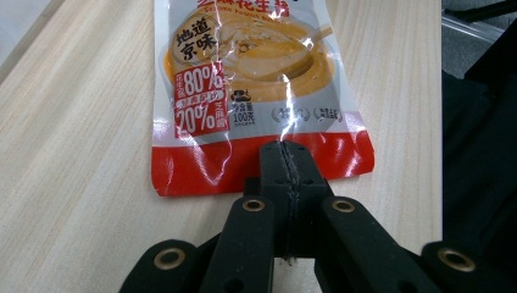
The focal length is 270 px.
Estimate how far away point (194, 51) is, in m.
0.115
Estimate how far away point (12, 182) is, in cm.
10.0
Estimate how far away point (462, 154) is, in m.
0.203
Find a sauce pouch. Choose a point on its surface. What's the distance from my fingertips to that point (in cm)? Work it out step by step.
Where the fingertips would meet: at (281, 164), depth ≈ 11.4 cm
Sauce pouch: at (256, 86), depth ≈ 11.0 cm
Forward = object depth − fingertip depth = 11.0 − 11.4 = -0.4 cm
Right of the fingertips ≈ -1.0 cm
Down from the fingertips ≈ -3.3 cm
Straight-line distance = √(forward² + right² + down²) = √((-0.4)² + (-1.0)² + (-3.3)²) = 3.5 cm
